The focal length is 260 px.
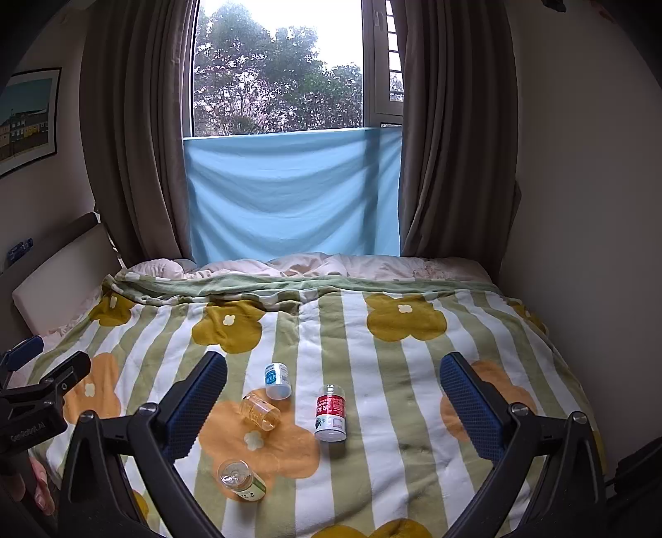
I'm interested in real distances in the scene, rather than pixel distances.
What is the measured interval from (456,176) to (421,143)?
22.7 cm

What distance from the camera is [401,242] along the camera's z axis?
4.127 feet

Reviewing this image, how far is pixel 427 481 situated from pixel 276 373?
399 mm

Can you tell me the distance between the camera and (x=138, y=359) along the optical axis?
1.815 feet

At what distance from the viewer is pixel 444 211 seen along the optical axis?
1.123 meters

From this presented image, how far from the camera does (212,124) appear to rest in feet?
3.075

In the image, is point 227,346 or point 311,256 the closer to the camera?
point 227,346

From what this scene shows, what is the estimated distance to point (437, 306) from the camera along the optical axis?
28.89 inches

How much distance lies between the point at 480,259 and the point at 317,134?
1079mm

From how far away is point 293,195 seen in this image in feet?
3.803

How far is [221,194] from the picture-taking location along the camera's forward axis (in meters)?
1.091

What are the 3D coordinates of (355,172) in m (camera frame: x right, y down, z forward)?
(0.109, -0.510, 1.139)

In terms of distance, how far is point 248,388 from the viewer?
0.549 m

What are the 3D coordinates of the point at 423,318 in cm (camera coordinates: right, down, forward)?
(26.4, 11.1, 70.4)

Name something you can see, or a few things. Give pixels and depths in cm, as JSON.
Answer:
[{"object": "red-labelled bottle", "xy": [331, 411], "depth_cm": 45.3}, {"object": "green label", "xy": [239, 480], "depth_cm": 30.0}, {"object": "blue-labelled white bottle", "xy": [276, 379], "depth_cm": 51.9}]

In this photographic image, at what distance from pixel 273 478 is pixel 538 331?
857 mm

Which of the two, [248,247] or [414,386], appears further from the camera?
[248,247]

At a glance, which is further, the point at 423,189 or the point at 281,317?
the point at 423,189
